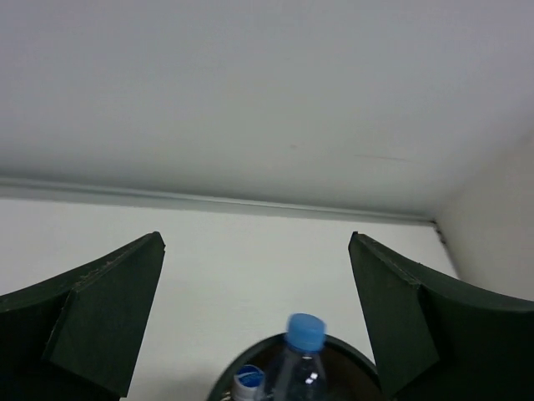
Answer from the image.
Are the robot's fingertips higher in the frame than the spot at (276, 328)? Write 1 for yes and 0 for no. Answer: 1
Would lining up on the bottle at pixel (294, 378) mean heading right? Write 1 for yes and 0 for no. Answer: 1
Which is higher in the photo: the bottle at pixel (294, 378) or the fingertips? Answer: the fingertips
